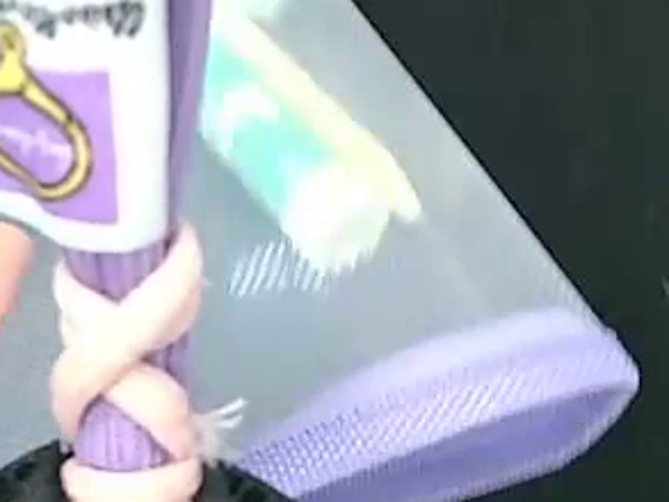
Input: distance camera the spot at (3,112)
Answer in meters. No need to be exact.
Output: 0.09 m
Input: Is it the spot at (62,459) or the white tag at (5,85) that's closer to the camera?
Output: The white tag at (5,85)
Input: Does the gap between the lens and the spot at (179,480) exceed 0.065 m? Return a boolean.
Output: True
Input: Range to the spot at (10,500)? Answer in meters. No need to be exact.
Output: 0.11 m
Input: How far would I have to move to get from the spot at (181,443) to the spot at (142,94) in a straight line? Answer in meters. No need to be exact.
Output: 0.05 m
Input: The spot at (142,94) further away than the spot at (181,443)? Return a boolean.
Output: False
